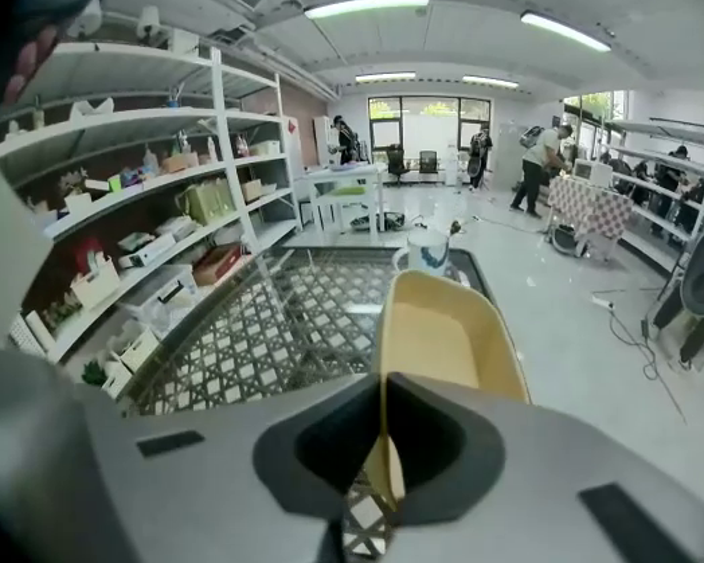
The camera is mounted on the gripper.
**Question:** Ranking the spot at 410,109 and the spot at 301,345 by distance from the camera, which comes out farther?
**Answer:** spot at 410,109

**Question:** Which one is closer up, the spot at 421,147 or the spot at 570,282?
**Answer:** spot at 570,282

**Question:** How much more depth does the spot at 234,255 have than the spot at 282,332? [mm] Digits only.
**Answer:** 1448

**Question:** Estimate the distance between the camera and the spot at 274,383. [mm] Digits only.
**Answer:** 277

